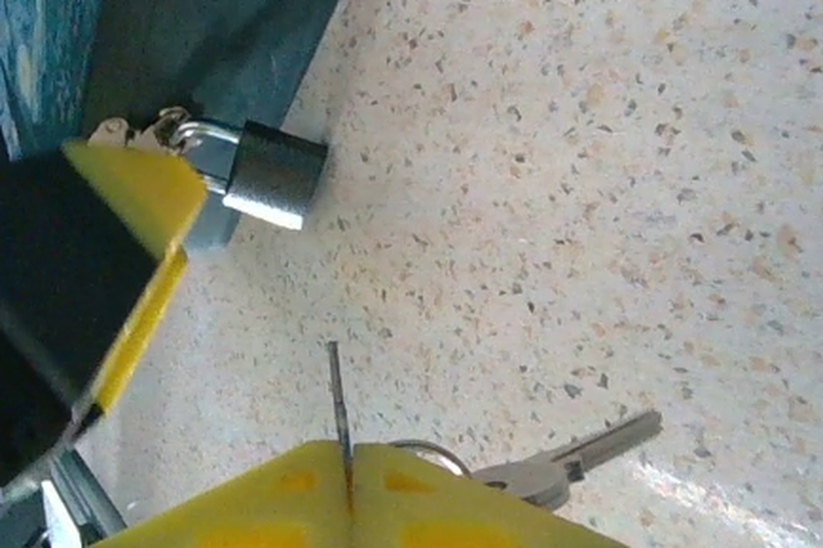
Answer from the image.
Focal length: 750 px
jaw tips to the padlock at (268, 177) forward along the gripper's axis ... 14.6cm
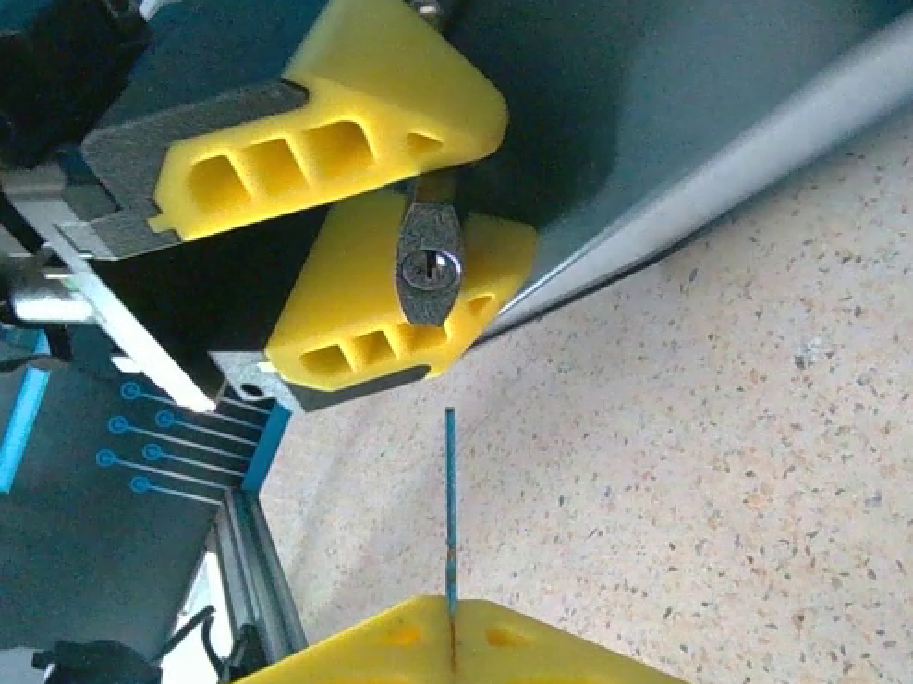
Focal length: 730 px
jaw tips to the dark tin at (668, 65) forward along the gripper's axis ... 6.7cm
